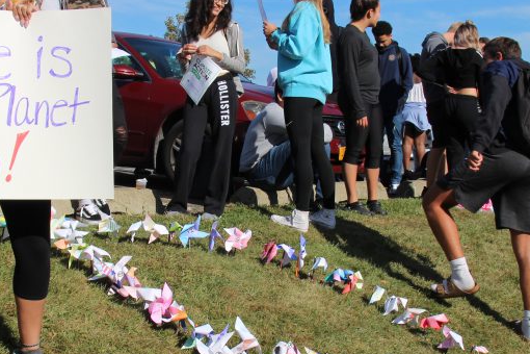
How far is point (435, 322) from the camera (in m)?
5.406
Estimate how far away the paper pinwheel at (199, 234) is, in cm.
582.0
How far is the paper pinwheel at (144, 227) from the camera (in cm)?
571.9
